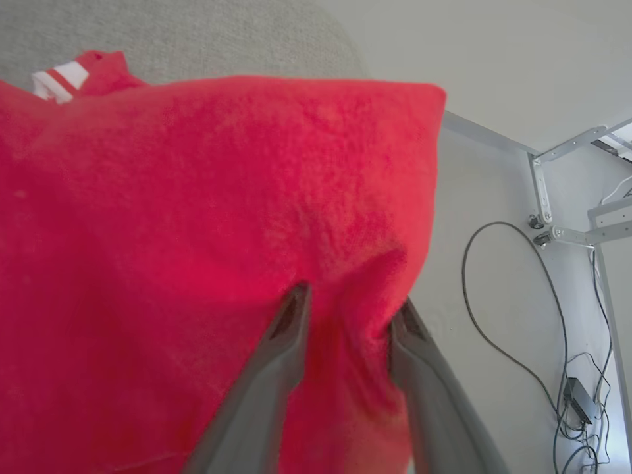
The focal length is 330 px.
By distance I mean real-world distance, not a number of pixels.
**Question:** Could you work out the distance between the spot at (x=118, y=43) and the spot at (x=162, y=43)?
**Answer:** ~3 cm

**Question:** Camera distance of the spot at (x=77, y=43)?
**Answer:** ~19 cm

**Question:** I want the depth gap: how far behind the spot at (x=118, y=43) is the spot at (x=211, y=16)?
**Answer:** ~4 cm

**Question:** What's the distance from my viewpoint to the spot at (x=197, y=41)?
**Answer:** ~23 cm

**Question:** How far does the camera sit from the spot at (x=162, y=43)?
**Answer:** ~22 cm

**Question:** Check: the spot at (x=187, y=68) nearer than 10 cm to camera? (yes/no)
**Answer:** No

**Question:** Looking at this photo, what's the depth of the spot at (x=278, y=67)?
**Answer:** ~26 cm

**Question:** distance between the spot at (x=197, y=41) and the spot at (x=77, y=43)?
**Answer:** ~7 cm

